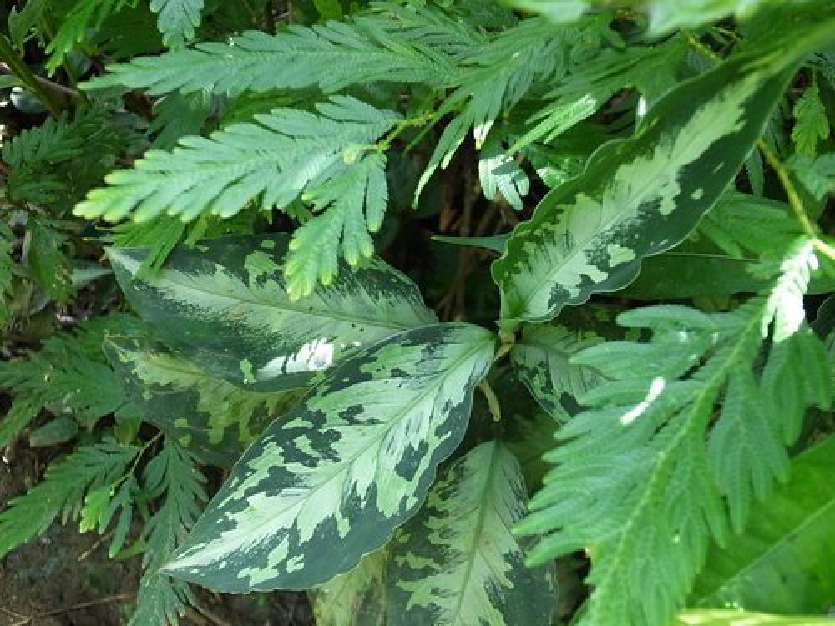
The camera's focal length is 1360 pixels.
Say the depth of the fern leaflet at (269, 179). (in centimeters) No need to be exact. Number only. 49
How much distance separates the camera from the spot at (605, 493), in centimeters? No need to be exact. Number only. 43
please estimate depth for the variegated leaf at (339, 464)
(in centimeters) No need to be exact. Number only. 57
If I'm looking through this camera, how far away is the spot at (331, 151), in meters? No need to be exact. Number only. 0.50
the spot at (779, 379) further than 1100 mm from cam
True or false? False
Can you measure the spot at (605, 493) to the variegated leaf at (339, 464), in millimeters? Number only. 169
